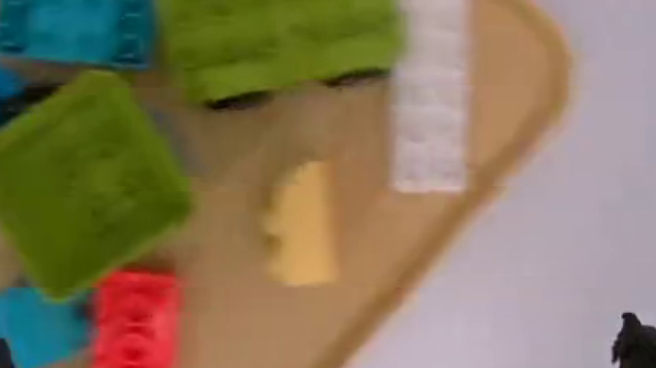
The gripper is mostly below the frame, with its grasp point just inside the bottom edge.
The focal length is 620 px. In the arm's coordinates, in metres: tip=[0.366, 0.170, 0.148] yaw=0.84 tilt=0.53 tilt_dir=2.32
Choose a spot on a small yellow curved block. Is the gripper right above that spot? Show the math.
Small yellow curved block: at (304, 226)
Spot straight below the gripper: (297, 255)
Offset right in the picture ~ 0.003 m
Offset up in the picture ~ 0.012 m
Picture right, in the arm's axes = (cos(yaw), sin(yaw)) = (cos(0.84), sin(0.84)) = (0.667, 0.745)
Picture up, in the arm's axes = (-sin(yaw), cos(yaw)) = (-0.745, 0.667)
Move = offset right * picture right + offset up * picture up = 0.003 * (0.667, 0.745) + 0.012 * (-0.745, 0.667) = (-0.007, 0.010) m
New position = tip + move = (0.366, 0.170) + (-0.007, 0.010) = (0.359, 0.180) m
Length of the move = sqrt((-0.007)**2 + 0.010**2) = 0.012 m
Lined up (within 0.02 m)? 0.012 < 0.02, so yes
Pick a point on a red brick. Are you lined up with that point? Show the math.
Red brick: at (133, 346)
Spot straight below the gripper: (297, 255)
Offset right in the picture ~ -0.068 m
Offset up in the picture ~ -0.039 m
Picture right, in the arm's axes = (cos(yaw), sin(yaw)) = (cos(0.84), sin(0.84)) = (0.667, 0.745)
Picture up, in the arm's axes = (-sin(yaw), cos(yaw)) = (-0.745, 0.667)
Move = offset right * picture right + offset up * picture up = -0.068 * (0.667, 0.745) + (-0.039) * (-0.745, 0.667) = (-0.016, -0.077) m
New position = tip + move = (0.366, 0.170) + (-0.016, -0.077) = (0.350, 0.093) m
Length of the move = sqrt((-0.016)**2 + (-0.077)**2) = 0.079 m
Lined up (within 0.02 m)? 0.079 >= 0.02, so no
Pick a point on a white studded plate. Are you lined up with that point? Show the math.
White studded plate: at (430, 82)
Spot straight below the gripper: (297, 255)
Offset right in the picture ~ 0.058 m
Offset up in the picture ~ 0.071 m
Picture right, in the arm's axes = (cos(yaw), sin(yaw)) = (cos(0.84), sin(0.84)) = (0.667, 0.745)
Picture up, in the arm's axes = (-sin(yaw), cos(yaw)) = (-0.745, 0.667)
Move = offset right * picture right + offset up * picture up = 0.058 * (0.667, 0.745) + 0.071 * (-0.745, 0.667) = (-0.014, 0.091) m
New position = tip + move = (0.366, 0.170) + (-0.014, 0.091) = (0.352, 0.261) m
Length of the move = sqrt((-0.014)**2 + 0.091**2) = 0.092 m
Lined up (within 0.02 m)? 0.092 >= 0.02, so no
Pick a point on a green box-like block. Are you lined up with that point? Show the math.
Green box-like block: at (81, 184)
Spot straight below the gripper: (297, 255)
Offset right in the picture ~ -0.084 m
Offset up in the picture ~ 0.028 m
Picture right, in the arm's axes = (cos(yaw), sin(yaw)) = (cos(0.84), sin(0.84)) = (0.667, 0.745)
Picture up, in the arm's axes = (-sin(yaw), cos(yaw)) = (-0.745, 0.667)
Move = offset right * picture right + offset up * picture up = -0.084 * (0.667, 0.745) + 0.028 * (-0.745, 0.667) = (-0.077, -0.044) m
New position = tip + move = (0.366, 0.170) + (-0.077, -0.044) = (0.289, 0.126) m
Length of the move = sqrt((-0.077)**2 + (-0.044)**2) = 0.089 m
Lined up (within 0.02 m)? 0.089 >= 0.02, so no
